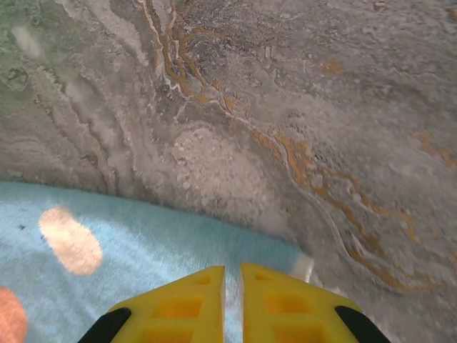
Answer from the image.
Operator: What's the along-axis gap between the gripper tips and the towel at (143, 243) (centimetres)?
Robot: 4.5 cm
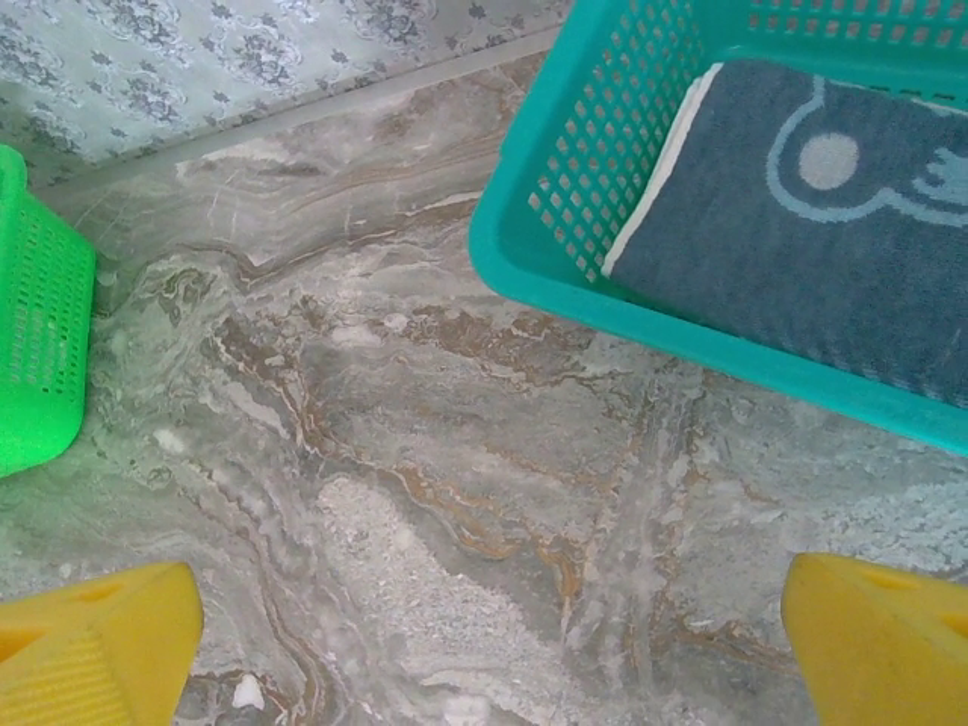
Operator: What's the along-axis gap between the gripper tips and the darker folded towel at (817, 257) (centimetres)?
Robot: 19.0 cm
